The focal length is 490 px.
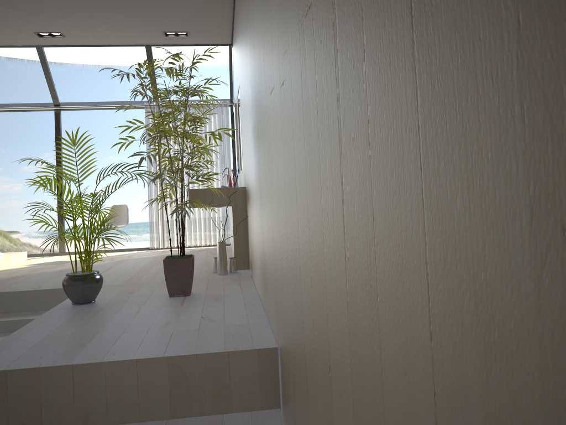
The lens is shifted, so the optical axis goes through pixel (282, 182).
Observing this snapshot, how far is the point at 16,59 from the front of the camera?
51.3 ft

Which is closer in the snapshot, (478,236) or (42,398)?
(478,236)

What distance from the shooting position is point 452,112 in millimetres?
461

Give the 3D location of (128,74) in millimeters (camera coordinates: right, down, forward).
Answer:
(-1020, -713, 3231)

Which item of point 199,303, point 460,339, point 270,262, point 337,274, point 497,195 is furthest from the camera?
point 199,303

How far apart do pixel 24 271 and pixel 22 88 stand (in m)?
12.6

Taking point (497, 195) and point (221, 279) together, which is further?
point (221, 279)

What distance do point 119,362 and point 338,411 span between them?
1.35m

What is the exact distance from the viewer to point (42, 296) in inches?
157

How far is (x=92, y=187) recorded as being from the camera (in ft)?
54.3

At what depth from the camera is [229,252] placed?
6186 mm

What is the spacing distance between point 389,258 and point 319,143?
475 mm

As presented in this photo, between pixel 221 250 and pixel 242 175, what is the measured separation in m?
1.14

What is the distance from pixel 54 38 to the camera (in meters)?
6.05

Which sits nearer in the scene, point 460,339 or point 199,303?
point 460,339

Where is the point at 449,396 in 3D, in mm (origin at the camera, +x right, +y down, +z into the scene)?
(168, 214, 492)

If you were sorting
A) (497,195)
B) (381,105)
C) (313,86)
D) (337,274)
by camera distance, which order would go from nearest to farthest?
(497,195), (381,105), (337,274), (313,86)

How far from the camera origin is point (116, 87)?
16.9 metres

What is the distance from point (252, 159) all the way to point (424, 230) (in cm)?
288

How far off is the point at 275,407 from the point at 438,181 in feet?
6.26

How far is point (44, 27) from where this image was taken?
5666 millimetres

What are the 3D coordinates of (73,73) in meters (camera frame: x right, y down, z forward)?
(-7.05, -3.68, 16.49)

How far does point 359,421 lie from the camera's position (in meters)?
0.84
